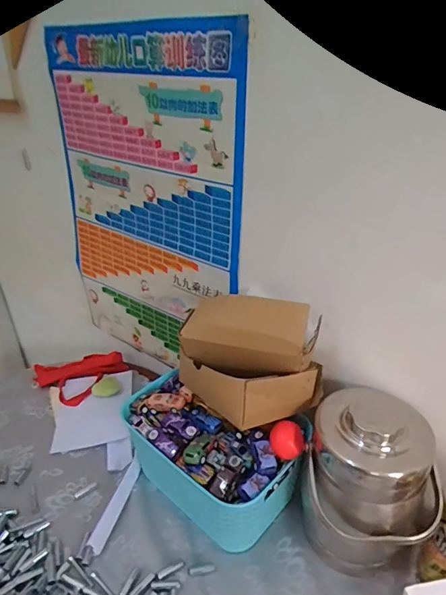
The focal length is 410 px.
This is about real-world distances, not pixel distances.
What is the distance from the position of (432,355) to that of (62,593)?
633mm

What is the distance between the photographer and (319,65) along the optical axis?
0.56 m

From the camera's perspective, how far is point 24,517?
0.64 m

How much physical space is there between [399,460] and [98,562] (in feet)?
1.46

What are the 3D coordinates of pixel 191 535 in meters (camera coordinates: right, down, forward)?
(-0.048, 0.361, 0.617)

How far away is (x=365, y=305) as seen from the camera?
26.05 inches

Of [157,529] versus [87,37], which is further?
[87,37]

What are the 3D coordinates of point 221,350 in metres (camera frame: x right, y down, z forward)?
(-0.001, 0.073, 0.563)

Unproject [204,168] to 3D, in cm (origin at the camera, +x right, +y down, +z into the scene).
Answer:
(-2.9, -20.3, 64.4)

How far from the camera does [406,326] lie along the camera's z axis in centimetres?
64.9

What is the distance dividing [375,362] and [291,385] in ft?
0.58

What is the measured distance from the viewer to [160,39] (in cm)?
59.2

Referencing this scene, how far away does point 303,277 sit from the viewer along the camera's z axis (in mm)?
673

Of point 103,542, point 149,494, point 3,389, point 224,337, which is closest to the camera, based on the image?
point 224,337

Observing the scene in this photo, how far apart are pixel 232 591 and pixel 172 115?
691mm

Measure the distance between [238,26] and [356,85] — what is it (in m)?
0.18

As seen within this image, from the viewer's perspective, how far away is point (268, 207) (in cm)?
63.8

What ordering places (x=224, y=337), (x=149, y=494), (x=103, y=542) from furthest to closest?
(x=149, y=494), (x=103, y=542), (x=224, y=337)

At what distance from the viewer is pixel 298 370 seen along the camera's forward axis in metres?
0.56

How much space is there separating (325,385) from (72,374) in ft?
1.94

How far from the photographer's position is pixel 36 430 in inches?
32.07

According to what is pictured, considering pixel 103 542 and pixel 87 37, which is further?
pixel 87 37
